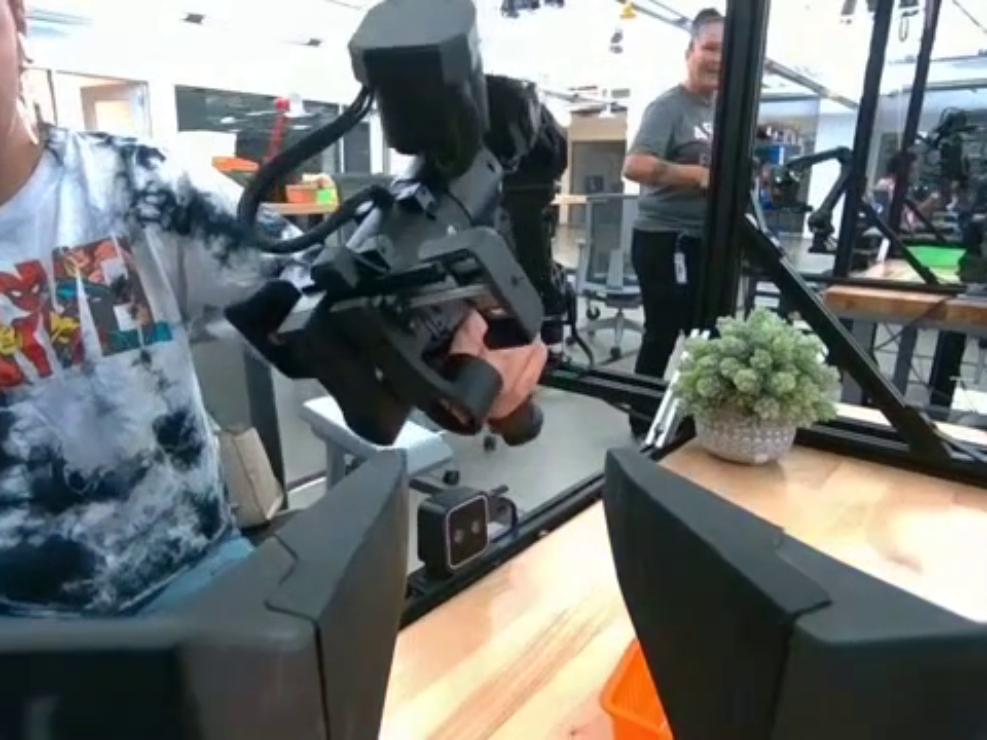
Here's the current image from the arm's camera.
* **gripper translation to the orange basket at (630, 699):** Right 72 millimeters, down 196 millimeters and forward 136 millimeters.
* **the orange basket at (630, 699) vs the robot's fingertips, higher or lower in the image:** Lower.
